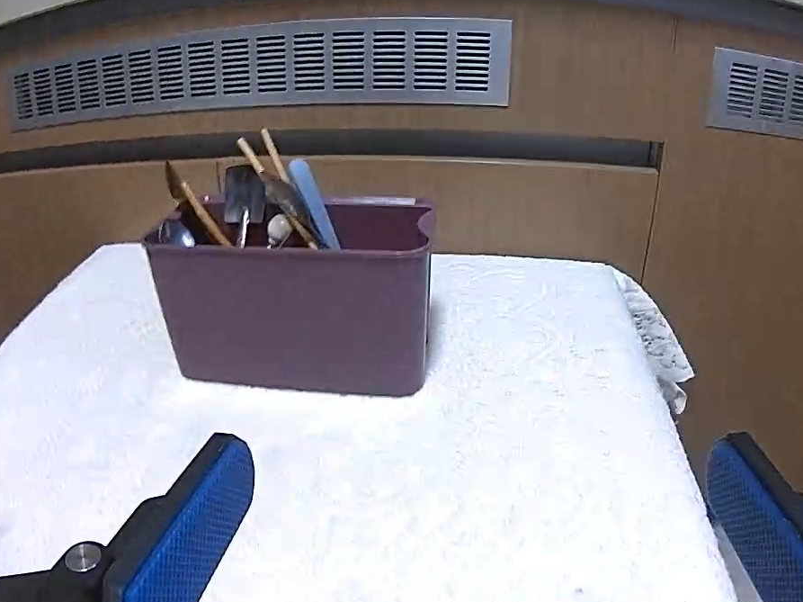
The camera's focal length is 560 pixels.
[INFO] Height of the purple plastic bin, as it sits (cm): 10.2
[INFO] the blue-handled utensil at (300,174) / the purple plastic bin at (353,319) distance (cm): 11.0
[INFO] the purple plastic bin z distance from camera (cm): 32.2
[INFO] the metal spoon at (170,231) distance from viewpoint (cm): 33.2
